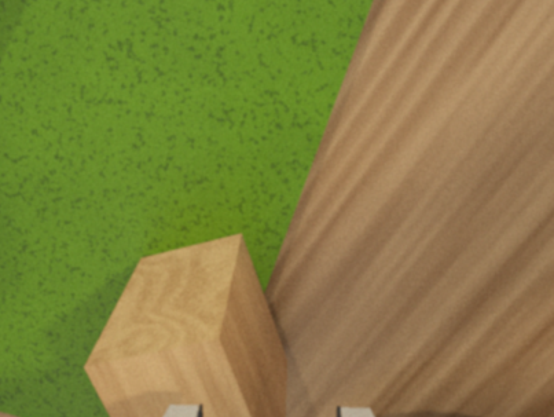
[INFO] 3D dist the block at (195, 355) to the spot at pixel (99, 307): 5.9 cm
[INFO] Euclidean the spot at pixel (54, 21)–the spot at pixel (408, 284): 11.1 cm
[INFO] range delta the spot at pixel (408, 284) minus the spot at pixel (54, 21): 2.9 cm
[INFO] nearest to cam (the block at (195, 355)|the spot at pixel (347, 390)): The block at (195, 355)
